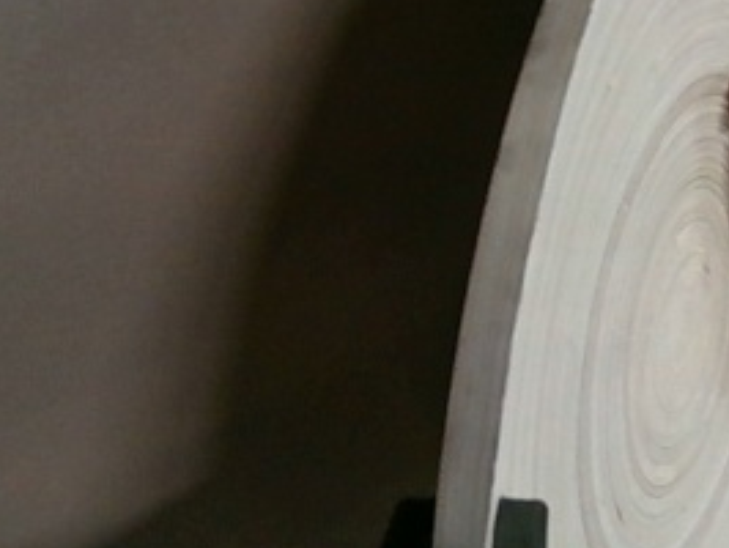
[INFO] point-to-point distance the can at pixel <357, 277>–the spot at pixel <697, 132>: not in this picture
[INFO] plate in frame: yes
